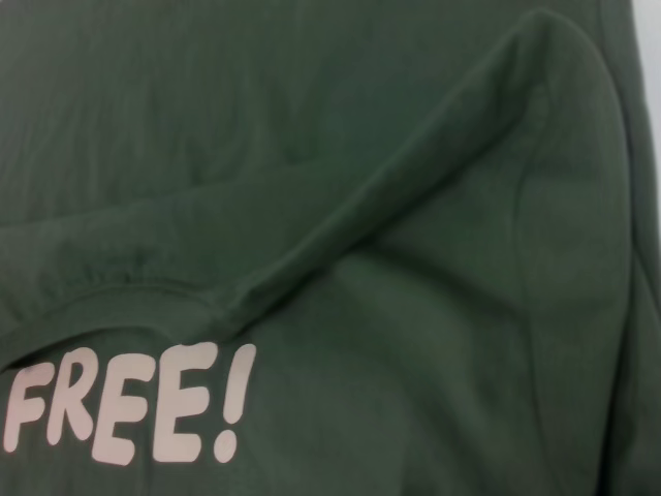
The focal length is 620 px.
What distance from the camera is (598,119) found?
23.7cm

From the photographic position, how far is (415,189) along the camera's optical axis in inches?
10.23

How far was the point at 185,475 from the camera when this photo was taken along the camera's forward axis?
0.28m

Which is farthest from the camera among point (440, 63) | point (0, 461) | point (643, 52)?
point (0, 461)

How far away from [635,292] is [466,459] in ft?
0.27

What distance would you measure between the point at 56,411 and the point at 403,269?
0.696ft

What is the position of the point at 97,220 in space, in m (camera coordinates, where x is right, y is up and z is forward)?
(-0.144, 0.017, 0.379)

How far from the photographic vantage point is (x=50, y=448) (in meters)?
0.34

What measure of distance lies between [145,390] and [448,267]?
0.17 m

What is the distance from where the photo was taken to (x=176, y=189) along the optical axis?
352 millimetres

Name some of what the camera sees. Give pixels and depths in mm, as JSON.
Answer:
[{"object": "shirt", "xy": [311, 124], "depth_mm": 316}]

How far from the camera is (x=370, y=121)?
297 mm

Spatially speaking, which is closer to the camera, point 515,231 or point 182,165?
point 515,231

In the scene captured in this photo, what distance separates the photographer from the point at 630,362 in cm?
21.0

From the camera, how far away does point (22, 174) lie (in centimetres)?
44.0

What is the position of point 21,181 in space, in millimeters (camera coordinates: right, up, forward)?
(-219, 47, 438)

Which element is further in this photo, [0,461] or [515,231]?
[0,461]

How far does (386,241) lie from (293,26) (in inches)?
5.91
